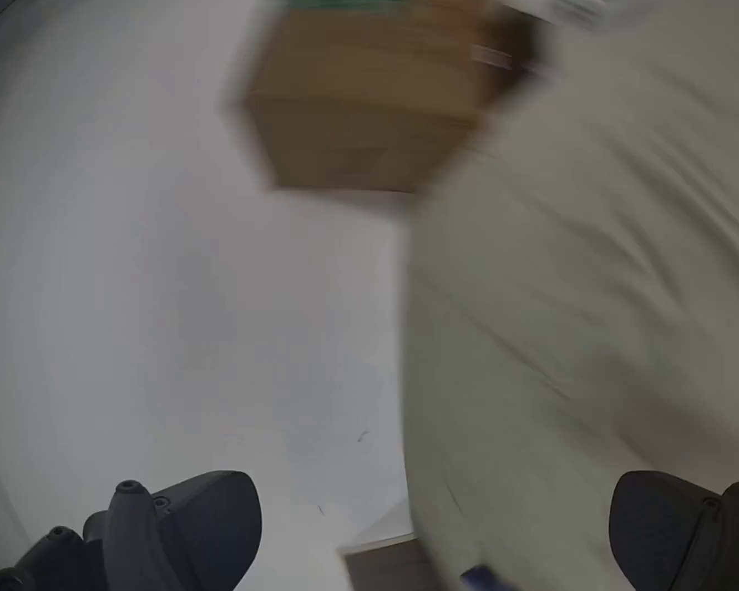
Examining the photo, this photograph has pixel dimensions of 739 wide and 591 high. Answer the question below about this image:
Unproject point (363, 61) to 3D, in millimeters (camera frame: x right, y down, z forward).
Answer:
(-34, -436, 491)

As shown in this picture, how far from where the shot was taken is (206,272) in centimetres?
103.1

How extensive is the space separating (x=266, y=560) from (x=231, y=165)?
1654 mm

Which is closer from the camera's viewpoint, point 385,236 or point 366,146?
point 366,146

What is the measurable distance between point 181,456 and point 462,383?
1.129 m

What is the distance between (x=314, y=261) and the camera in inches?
43.59

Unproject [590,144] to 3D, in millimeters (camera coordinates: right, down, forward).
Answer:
(219, -167, 249)

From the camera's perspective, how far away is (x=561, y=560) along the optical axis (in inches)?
11.98

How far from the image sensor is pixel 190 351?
3.368ft

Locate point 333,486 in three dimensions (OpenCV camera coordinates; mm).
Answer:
(-180, 774, 1143)

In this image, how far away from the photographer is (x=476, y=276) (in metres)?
0.511

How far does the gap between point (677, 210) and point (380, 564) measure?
149.6 cm

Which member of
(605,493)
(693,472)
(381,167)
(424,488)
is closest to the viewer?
(693,472)

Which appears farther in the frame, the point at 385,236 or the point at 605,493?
the point at 385,236

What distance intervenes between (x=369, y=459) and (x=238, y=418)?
21.34 inches

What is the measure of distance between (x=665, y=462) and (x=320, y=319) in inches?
41.35

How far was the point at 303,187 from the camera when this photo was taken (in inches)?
42.81

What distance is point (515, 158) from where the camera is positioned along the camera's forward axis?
37.8 cm

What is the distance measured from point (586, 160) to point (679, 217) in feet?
0.412

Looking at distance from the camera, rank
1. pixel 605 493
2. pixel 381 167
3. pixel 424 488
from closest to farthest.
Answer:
pixel 605 493, pixel 381 167, pixel 424 488

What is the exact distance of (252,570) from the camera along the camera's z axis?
3.484ft

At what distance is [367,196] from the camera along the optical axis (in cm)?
113.5
